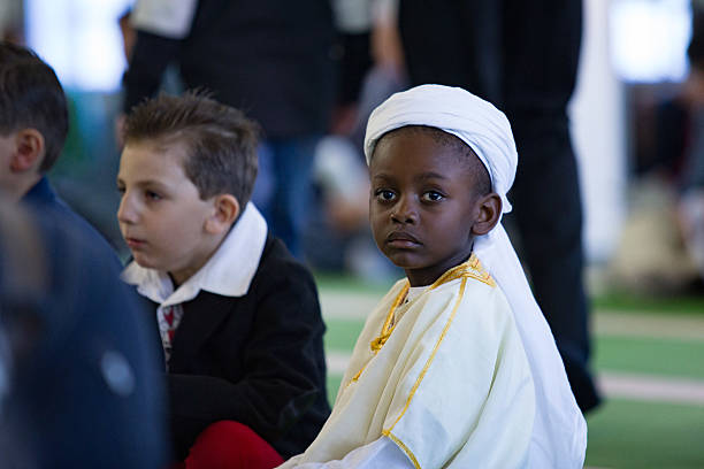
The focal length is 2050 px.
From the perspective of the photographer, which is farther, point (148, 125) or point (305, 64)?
point (305, 64)

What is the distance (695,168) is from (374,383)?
8461 mm

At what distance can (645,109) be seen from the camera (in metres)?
16.8

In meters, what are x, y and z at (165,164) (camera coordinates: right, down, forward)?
(-0.34, -0.13, 3.72)

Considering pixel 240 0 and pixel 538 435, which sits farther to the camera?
pixel 240 0

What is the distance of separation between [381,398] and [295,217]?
3.07 metres

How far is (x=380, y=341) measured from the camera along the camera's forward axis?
3.16 meters

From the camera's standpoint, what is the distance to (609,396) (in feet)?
19.6

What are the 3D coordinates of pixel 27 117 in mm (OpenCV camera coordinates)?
(-605, -217, 3823)

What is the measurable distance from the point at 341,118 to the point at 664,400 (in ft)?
5.35

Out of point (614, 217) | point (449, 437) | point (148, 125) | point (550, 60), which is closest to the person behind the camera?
point (449, 437)

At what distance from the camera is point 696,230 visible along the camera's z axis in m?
10.7

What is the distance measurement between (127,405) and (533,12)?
3.43 meters

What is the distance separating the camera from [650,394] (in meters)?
5.99

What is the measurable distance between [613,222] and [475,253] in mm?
13313

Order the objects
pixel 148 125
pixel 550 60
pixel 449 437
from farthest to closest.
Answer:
pixel 550 60 > pixel 148 125 > pixel 449 437

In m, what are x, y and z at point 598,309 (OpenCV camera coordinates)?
(1.22, 0.37, 10.16)

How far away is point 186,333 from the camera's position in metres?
3.60

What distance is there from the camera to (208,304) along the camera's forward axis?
3.62 m

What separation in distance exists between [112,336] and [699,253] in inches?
363

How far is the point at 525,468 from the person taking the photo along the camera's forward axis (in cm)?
288

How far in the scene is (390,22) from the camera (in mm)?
14207

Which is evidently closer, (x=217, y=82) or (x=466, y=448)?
(x=466, y=448)
